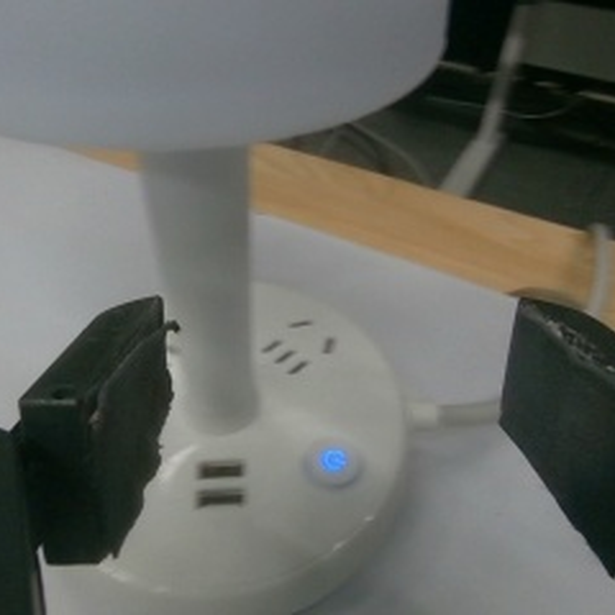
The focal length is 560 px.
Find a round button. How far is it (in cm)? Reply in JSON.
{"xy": [331, 459], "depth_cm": 16.0}
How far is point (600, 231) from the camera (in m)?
0.296
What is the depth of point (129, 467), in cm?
7.8
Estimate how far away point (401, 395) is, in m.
0.181
